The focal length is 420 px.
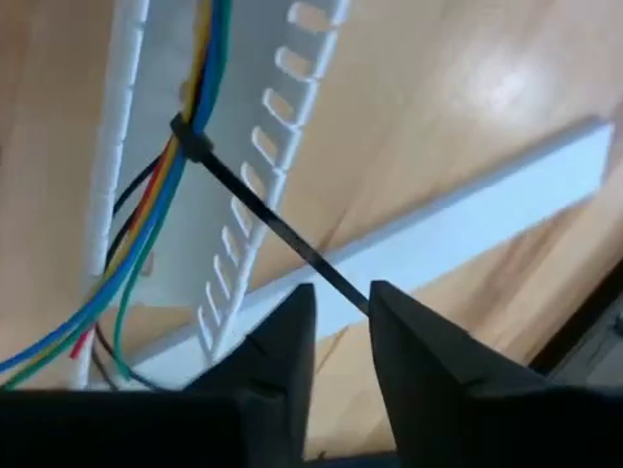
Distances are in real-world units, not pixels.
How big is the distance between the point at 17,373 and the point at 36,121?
0.365ft

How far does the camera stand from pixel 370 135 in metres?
0.18

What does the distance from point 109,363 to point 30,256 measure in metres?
0.07

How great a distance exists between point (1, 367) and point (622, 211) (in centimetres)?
39.7

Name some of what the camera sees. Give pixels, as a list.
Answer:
- thin black ziptie [271,232]
- coloured cables [168,170]
- white slotted channel [242,247]

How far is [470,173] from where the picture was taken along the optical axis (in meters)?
0.22

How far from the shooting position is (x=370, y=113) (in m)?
0.17

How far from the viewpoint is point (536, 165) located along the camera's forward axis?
234 mm

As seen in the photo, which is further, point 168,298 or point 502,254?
point 502,254

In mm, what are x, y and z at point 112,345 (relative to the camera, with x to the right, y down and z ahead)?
(-90, 50, 190)

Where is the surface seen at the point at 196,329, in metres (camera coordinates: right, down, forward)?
(-0.056, 0.047, 0.206)

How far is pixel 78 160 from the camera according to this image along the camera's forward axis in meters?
0.14

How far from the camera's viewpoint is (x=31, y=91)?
12.1cm

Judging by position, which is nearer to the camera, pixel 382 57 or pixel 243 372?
pixel 243 372

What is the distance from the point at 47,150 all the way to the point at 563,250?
13.11 inches

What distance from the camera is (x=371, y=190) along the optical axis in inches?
7.89

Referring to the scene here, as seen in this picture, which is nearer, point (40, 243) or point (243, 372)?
point (243, 372)

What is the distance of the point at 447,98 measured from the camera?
0.18 metres
